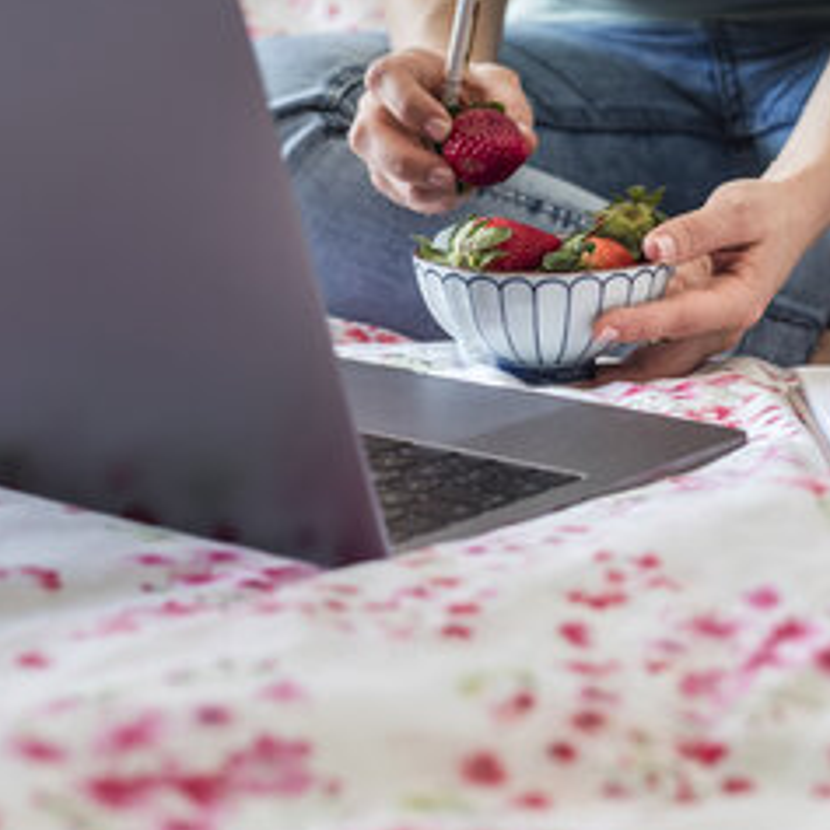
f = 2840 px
Query: How far from the camera would you say the strawberry near (492, 246) is, in feet?
Result: 4 feet
Query: How far away from the viewer does the bowl of strawberries near (541, 285) sit, in feet?
Result: 4 feet
Query: Check if the laptop keyboard is closer to camera than the white ceramic bowl near (534, 313).
Result: yes
Query: What distance separates the surface at (15, 341) from the camera, in feet?
Result: 3 feet
